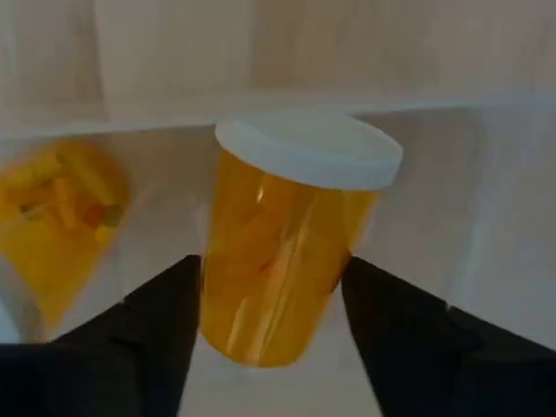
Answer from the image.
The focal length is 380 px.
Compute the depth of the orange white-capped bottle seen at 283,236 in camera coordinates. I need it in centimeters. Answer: 8.9 cm
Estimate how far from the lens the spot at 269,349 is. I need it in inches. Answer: 4.0 in
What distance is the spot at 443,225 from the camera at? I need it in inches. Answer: 5.3 in
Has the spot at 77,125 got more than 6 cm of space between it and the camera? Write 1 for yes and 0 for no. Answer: 1
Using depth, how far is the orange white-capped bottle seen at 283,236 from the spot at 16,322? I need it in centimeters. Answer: 5.6 cm
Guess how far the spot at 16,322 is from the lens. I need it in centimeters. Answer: 5.7 cm
